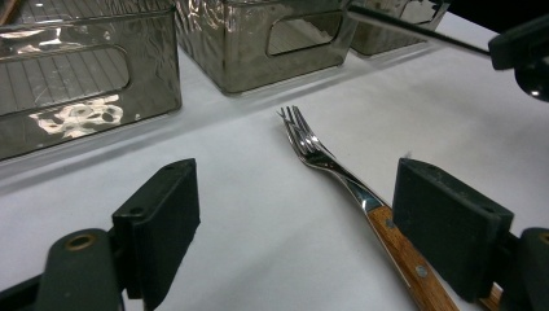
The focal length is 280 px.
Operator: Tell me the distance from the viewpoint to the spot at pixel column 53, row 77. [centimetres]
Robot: The depth is 20.8 centimetres.
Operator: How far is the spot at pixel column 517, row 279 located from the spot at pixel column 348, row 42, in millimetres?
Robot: It's about 269 millimetres.
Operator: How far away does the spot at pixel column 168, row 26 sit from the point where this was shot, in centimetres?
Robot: About 17.0 centimetres from the camera.
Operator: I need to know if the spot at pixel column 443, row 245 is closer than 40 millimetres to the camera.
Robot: no
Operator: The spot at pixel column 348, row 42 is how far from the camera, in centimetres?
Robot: It's roughly 28.6 centimetres from the lens.
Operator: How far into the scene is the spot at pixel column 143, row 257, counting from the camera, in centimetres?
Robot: Looks like 6.4 centimetres.
